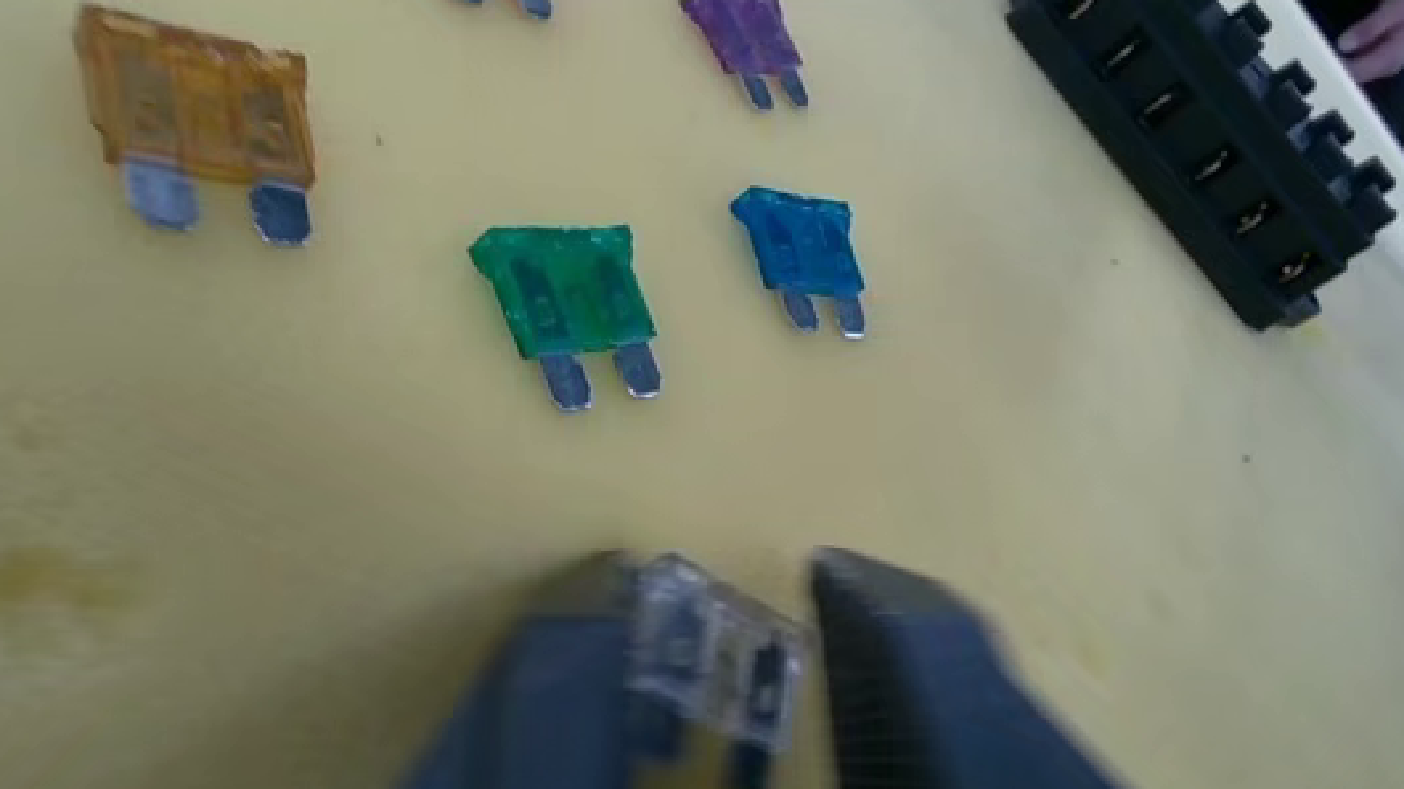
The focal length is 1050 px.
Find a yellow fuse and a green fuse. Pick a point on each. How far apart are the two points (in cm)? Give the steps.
Yellow fuse: at (189, 107), depth: about 9.7 cm
Green fuse: at (565, 287), depth: about 11.5 cm
Offset in the image plane: about 3.7 cm
Depth offset = 11.5 - 9.7 = 1.8 cm
Distance = sqrt(offset in the image plane^2 + depth offset^2) = sqrt(3.7^2 + 1.8^2) = 4.1 cm
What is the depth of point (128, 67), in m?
0.095
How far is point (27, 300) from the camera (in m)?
0.083
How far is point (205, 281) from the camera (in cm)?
9.3
